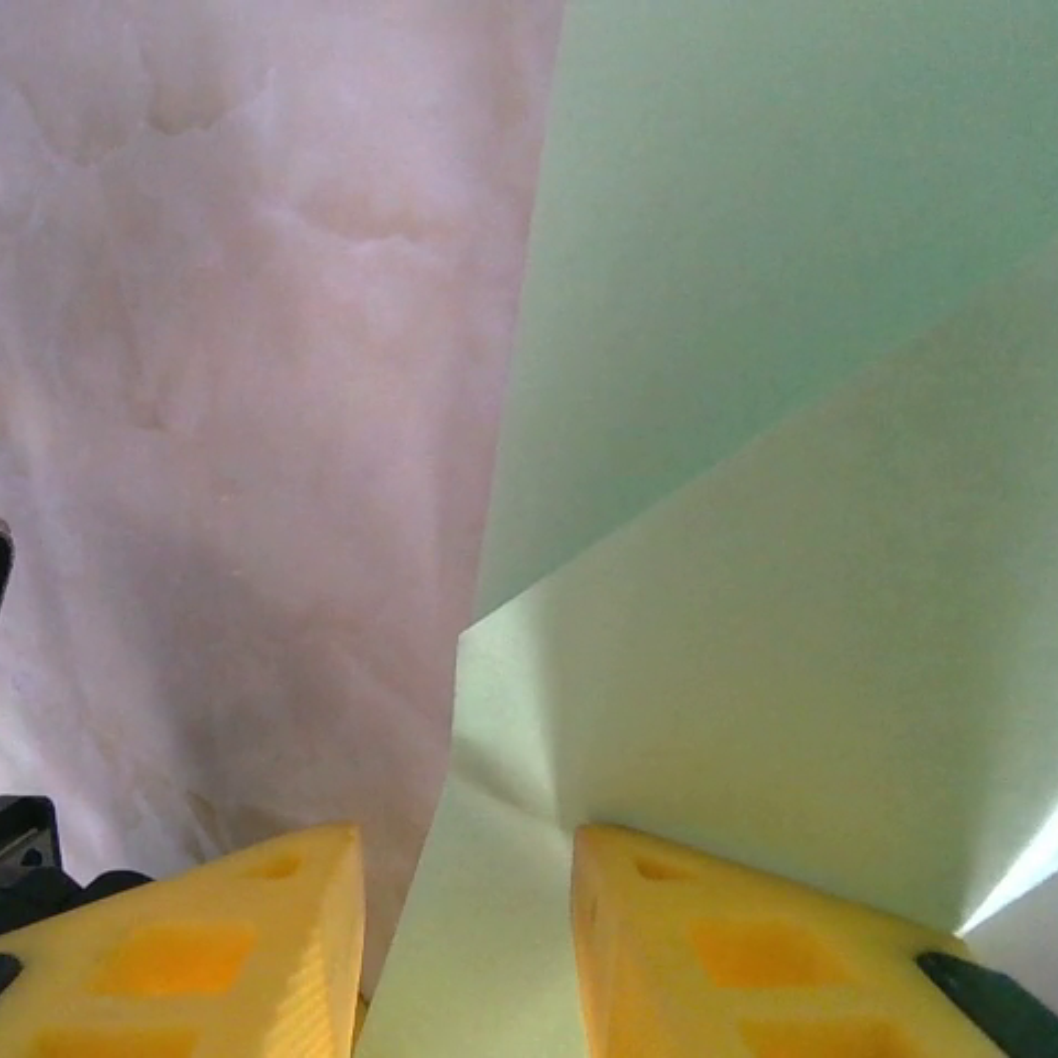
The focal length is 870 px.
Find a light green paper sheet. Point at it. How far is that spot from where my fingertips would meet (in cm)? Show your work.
Where the fingertips would meet: at (475, 866), depth: about 9.3 cm
Light green paper sheet: at (849, 671), depth: about 7.0 cm
Forward = object depth - fingertip depth = 7.0 - 9.3 = -2.3 cm
Right of the fingertips: about 3.0 cm
Down from the fingertips: about -2.5 cm
Total distance = sqrt(forward^2 + right^2 + down^2) = sqrt((-2.3)^2 + 3.0^2 + (-2.5)^2) = 4.5 cm
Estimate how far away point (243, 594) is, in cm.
13.1
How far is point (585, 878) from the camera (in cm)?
8.4
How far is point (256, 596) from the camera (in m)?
0.129
